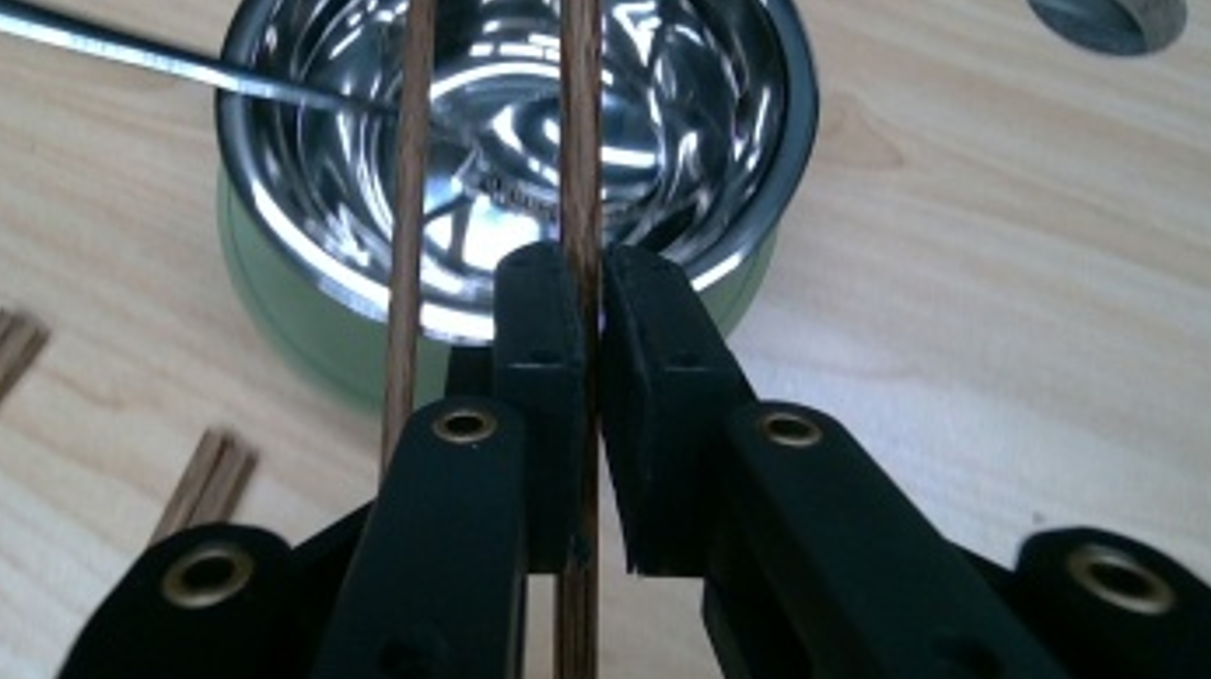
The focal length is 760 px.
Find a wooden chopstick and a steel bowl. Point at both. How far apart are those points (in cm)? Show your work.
Wooden chopstick: pixel (218, 467), depth ≈ 19.0 cm
Steel bowl: pixel (708, 75), depth ≈ 19.8 cm
Difference across the image ≈ 16.0 cm
Depth difference = 19.8 - 19.0 = 0.8 cm
Distance = √(difference across the image² + depth difference²) = √(16.0² + 0.8²) = 16.0 cm
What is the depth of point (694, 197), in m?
0.19
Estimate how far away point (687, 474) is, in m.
0.08
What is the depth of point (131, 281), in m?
0.21
